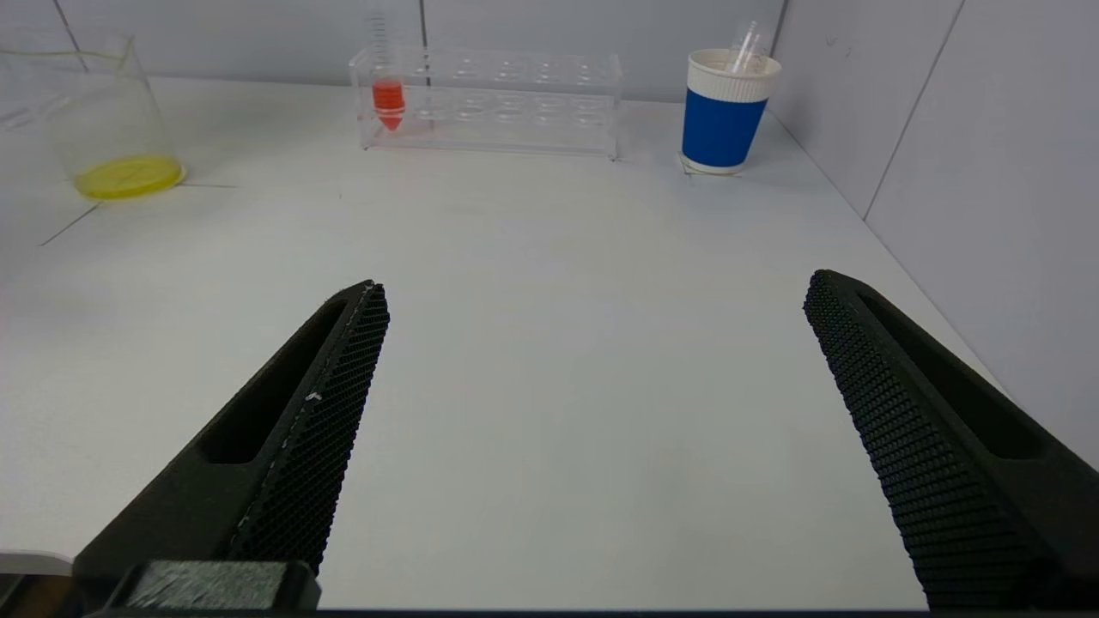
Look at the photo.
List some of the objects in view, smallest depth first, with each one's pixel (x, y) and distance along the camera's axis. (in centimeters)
1. clear plastic beaker: [97, 107]; 38.4 cm
2. blue paper cup: [724, 110]; 46.0 cm
3. clear plastic tube: [740, 54]; 49.5 cm
4. clear plastic tube: [387, 88]; 49.6 cm
5. red liquid centrifuge tube: [389, 102]; 50.2 cm
6. clear test tube rack: [455, 98]; 58.6 cm

